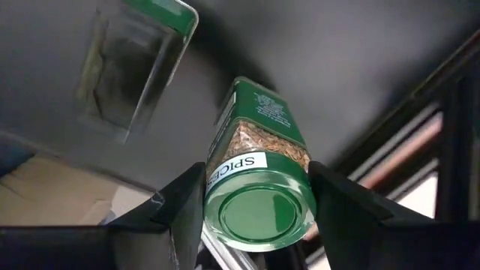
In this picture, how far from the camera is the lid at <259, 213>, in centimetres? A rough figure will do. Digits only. 9
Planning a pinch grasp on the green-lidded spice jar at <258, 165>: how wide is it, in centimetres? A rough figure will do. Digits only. 4
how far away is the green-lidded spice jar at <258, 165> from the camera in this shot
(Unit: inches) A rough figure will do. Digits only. 3
